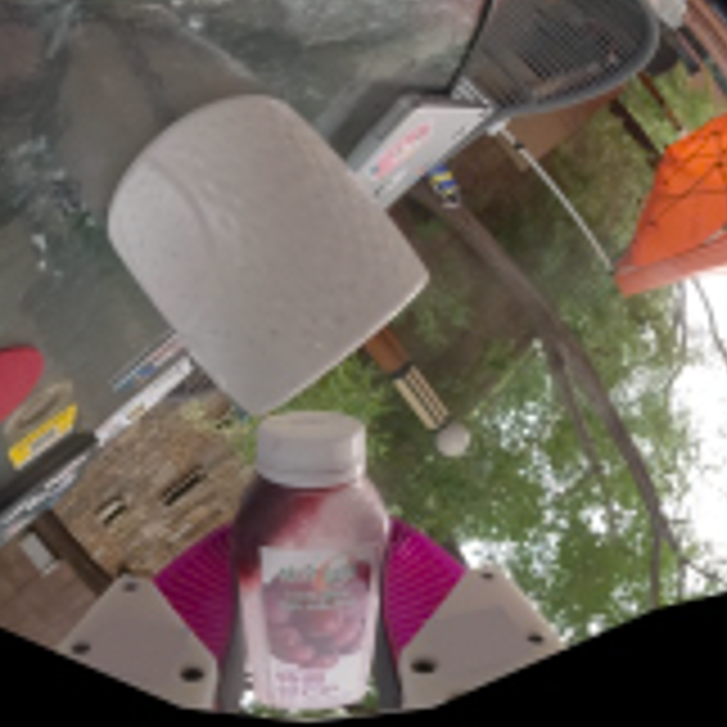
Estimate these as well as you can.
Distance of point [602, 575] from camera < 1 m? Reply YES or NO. NO
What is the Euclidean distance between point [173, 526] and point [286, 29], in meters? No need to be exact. Roughly 3.6 m
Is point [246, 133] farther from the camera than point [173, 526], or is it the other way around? Point [173, 526]
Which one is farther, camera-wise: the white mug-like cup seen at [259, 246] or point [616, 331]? Point [616, 331]
